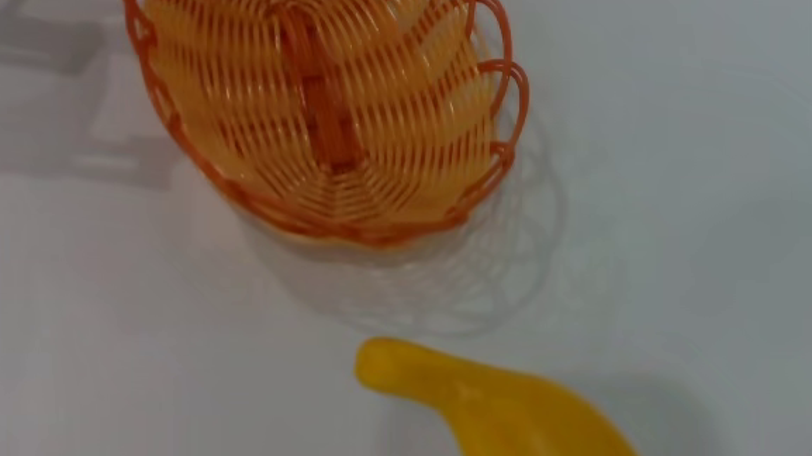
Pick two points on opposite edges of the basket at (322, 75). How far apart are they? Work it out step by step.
Actual size ≈ 12.2 cm
Opposite edges: (141, 61), (512, 61)
Size in pixels = 512 - 141 = 371 px
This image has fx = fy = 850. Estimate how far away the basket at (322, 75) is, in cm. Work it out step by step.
Depth = focal length * actual size / size in pixels = 850 * 12.2 / 371 = 28.0 cm
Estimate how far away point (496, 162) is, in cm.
26.2
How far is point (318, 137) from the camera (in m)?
0.293
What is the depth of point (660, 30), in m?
0.349
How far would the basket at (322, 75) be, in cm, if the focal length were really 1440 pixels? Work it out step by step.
Depth = focal length * actual size / size in pixels = 1440 * 12.2 / 371 = 47.4 cm
